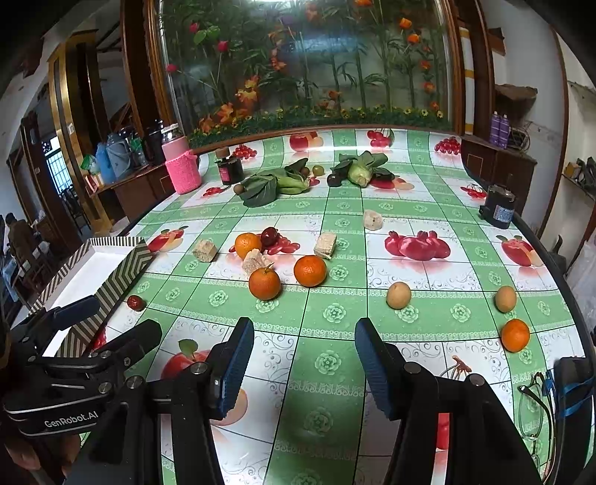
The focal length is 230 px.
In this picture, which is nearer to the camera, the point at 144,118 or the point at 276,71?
the point at 276,71

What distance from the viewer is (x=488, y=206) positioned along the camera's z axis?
273 millimetres

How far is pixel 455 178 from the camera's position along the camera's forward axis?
1.382 feet

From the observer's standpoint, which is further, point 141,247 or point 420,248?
point 141,247

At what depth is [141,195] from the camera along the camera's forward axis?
4.229ft

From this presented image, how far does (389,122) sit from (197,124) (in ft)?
3.920

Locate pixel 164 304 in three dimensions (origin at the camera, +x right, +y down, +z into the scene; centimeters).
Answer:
(-16.4, 4.7, 24.1)

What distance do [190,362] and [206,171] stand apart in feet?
2.045

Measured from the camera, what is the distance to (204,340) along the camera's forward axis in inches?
7.77

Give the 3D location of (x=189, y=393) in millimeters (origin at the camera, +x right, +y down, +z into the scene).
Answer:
(-36, 42, 60)

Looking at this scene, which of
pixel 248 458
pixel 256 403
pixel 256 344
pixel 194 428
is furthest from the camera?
pixel 256 344

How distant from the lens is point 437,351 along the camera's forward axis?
0.517 ft

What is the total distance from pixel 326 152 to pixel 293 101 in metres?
0.860

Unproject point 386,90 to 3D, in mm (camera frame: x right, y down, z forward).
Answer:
(500, -1009, 976)

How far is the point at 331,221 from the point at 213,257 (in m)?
0.172

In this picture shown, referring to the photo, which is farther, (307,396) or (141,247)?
(141,247)

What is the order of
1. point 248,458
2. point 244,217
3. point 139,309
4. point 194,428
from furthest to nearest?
point 244,217, point 139,309, point 248,458, point 194,428

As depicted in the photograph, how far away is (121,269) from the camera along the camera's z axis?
0.247m

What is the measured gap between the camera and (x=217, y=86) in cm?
101.2

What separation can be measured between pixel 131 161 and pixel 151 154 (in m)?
0.177

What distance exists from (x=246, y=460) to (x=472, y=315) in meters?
0.232

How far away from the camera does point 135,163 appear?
1.243 m

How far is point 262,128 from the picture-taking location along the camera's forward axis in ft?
3.879
